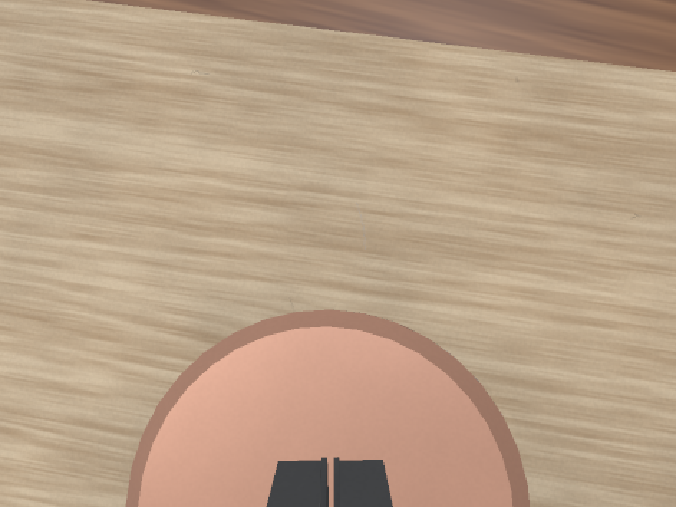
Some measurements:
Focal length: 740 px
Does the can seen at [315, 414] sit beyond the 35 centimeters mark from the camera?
No.

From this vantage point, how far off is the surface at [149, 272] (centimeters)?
Looks like 19.7 centimeters.

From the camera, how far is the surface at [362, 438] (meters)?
Approximately 0.151 meters.

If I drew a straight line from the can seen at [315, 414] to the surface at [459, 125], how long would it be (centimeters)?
The distance is about 8.9 centimeters.

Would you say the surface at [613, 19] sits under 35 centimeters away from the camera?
Yes.

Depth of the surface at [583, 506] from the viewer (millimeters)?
It's about 179 millimeters away.

